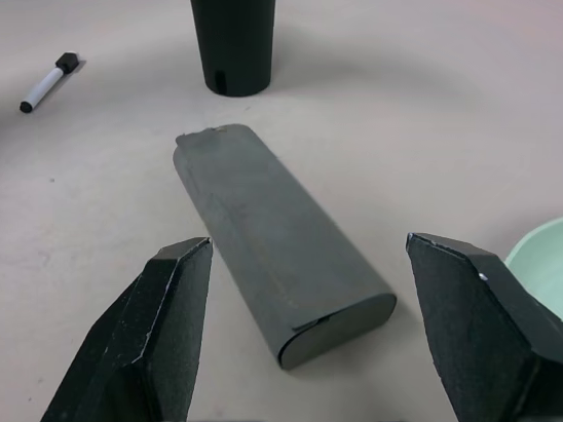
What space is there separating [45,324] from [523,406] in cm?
19.2

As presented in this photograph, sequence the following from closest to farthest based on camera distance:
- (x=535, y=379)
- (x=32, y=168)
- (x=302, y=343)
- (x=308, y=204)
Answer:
(x=535, y=379) → (x=302, y=343) → (x=308, y=204) → (x=32, y=168)

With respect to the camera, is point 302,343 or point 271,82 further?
point 271,82

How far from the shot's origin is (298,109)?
32.8 centimetres

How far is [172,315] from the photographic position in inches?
2.74

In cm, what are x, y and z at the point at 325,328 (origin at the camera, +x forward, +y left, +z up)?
(15.7, -1.7, -4.5)

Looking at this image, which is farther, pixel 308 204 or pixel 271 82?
pixel 271 82

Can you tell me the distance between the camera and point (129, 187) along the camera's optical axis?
0.256 meters

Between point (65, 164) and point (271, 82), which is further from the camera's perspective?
point (271, 82)

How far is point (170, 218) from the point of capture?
238 millimetres

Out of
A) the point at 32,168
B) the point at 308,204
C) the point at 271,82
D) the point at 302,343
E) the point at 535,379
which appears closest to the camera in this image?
the point at 535,379

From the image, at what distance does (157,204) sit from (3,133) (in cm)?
15.7

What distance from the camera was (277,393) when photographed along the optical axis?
0.163 metres

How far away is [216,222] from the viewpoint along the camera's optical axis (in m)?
0.205

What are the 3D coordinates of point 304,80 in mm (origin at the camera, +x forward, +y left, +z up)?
(364, -21, 117)

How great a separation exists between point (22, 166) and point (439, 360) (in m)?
0.286

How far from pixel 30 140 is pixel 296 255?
0.236m

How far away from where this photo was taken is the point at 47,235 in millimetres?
224

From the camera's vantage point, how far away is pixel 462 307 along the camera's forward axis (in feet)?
0.254

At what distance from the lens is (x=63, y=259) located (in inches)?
8.36

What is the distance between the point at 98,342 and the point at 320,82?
335mm

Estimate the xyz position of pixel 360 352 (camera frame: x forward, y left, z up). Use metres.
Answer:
(0.174, -0.033, -0.060)

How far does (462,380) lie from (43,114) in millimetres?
350
